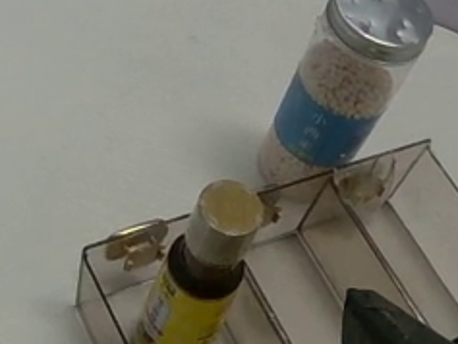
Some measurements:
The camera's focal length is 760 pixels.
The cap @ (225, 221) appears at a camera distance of 31.0 centimeters.
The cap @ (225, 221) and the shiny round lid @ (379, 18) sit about 17.2 centimeters from each other.
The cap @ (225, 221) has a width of 2.7 centimeters.
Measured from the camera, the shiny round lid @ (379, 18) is 40.8 centimeters away.
